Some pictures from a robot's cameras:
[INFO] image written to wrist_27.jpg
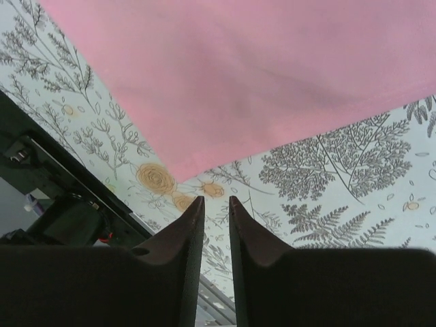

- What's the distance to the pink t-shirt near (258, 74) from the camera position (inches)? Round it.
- 7 inches.
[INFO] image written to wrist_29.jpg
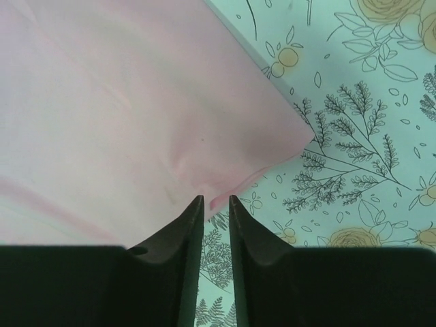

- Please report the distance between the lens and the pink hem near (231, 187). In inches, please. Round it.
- 9 inches.
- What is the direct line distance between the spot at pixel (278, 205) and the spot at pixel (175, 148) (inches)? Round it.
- 4 inches.
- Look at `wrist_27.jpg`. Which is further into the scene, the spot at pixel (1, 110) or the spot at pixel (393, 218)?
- The spot at pixel (1, 110).
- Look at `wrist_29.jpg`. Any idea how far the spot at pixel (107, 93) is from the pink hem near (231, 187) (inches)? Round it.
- 5 inches.
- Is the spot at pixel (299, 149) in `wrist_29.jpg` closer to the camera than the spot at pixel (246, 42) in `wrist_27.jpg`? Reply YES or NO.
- NO.
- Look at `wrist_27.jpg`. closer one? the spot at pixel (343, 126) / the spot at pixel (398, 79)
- The spot at pixel (398, 79).
